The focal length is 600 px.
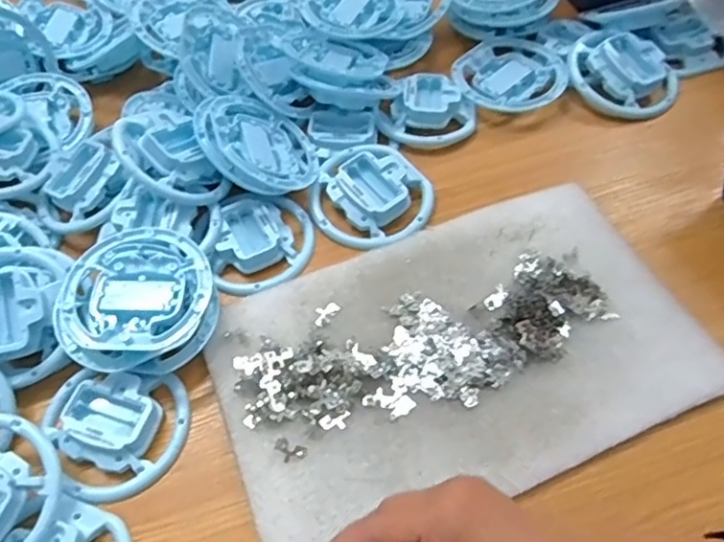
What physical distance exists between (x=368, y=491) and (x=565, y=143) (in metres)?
0.364

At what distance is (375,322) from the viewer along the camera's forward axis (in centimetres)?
45.2

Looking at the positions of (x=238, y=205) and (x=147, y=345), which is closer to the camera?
(x=147, y=345)

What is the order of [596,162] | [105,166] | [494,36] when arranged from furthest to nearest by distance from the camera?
[494,36] → [596,162] → [105,166]

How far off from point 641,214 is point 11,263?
501 millimetres

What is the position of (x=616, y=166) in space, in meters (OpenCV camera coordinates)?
(0.220, -0.091, 0.548)

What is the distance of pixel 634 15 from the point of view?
1.959 ft

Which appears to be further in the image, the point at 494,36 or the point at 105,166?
the point at 494,36

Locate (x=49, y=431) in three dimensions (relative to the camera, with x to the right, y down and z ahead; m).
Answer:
(-0.220, 0.113, 0.405)

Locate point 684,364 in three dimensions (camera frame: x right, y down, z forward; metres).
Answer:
(0.220, 0.064, 0.433)

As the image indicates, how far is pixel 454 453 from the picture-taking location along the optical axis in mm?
397

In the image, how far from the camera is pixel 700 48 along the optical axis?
603 mm

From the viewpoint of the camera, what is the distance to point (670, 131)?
568 millimetres

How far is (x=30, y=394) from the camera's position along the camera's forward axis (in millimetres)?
420

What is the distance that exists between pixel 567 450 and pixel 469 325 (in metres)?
0.106

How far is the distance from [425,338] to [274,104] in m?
0.259

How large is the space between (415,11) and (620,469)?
46.3 centimetres

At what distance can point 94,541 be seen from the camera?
36.6cm

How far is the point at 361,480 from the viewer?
0.384 m

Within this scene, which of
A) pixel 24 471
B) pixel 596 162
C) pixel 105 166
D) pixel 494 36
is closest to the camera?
pixel 24 471

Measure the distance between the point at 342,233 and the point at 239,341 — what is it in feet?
0.426

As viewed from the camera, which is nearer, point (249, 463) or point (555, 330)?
point (249, 463)

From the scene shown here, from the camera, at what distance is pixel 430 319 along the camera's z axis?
0.449 metres
